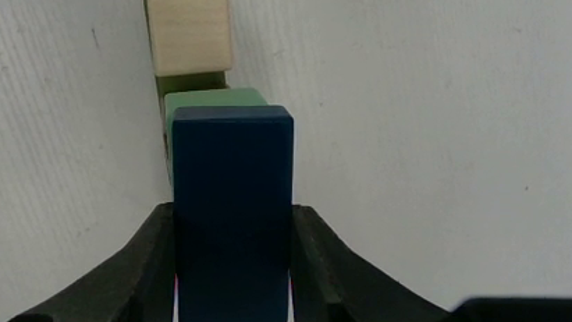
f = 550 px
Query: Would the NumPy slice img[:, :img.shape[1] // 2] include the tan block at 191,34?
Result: yes
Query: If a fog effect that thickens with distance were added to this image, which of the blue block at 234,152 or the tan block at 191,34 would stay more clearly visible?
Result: the blue block
